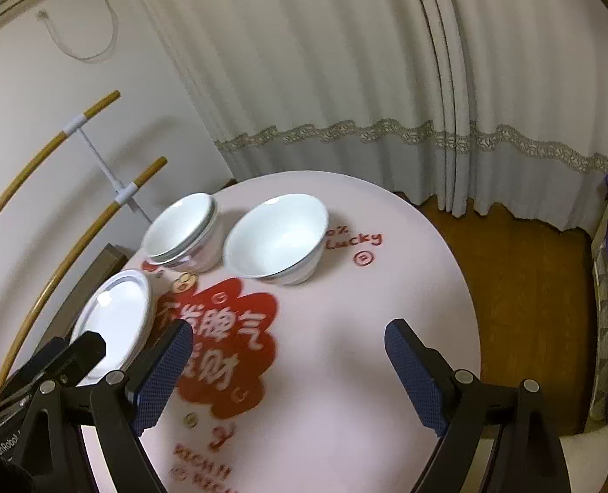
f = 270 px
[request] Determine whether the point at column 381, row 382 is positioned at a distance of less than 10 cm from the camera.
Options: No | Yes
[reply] No
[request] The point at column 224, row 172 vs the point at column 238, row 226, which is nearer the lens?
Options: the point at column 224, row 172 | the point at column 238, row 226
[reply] the point at column 238, row 226
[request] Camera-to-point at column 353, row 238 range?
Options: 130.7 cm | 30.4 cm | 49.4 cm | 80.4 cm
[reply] 30.4 cm
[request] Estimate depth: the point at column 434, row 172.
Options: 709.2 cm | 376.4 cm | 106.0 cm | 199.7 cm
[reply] 106.0 cm
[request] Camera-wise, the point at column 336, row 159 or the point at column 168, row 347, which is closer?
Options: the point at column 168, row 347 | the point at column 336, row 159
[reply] the point at column 168, row 347
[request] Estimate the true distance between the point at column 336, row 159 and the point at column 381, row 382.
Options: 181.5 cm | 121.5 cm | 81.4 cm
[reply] 121.5 cm
